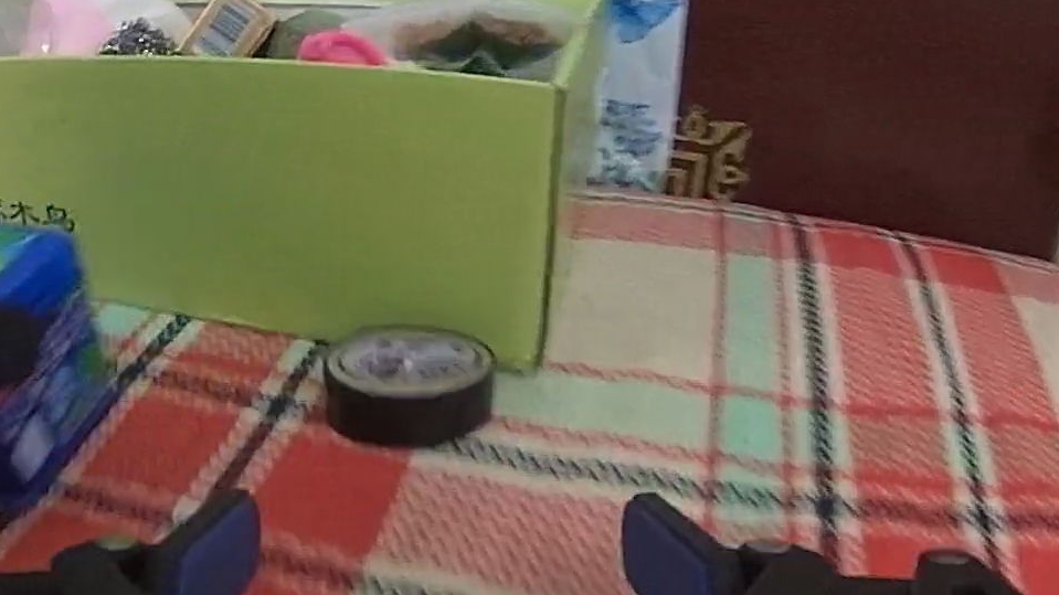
Q: Let me know whether the black tape roll exceeds 0.02 meters in width. Write 1 for yes and 0 for no.
A: 1
Q: In this picture, how far from the camera is the blue container?
A: 0.17 meters
Q: Q: distance between the black tape roll at column 394, row 383 and the green box at column 309, row 199?
A: 0.06 meters
